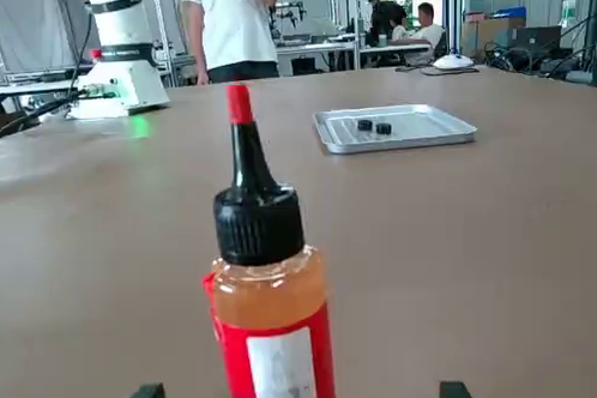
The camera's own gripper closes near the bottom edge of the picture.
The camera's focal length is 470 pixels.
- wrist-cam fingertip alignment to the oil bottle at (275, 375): left: 7 millimetres / up: 16 millimetres
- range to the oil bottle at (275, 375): 127 millimetres
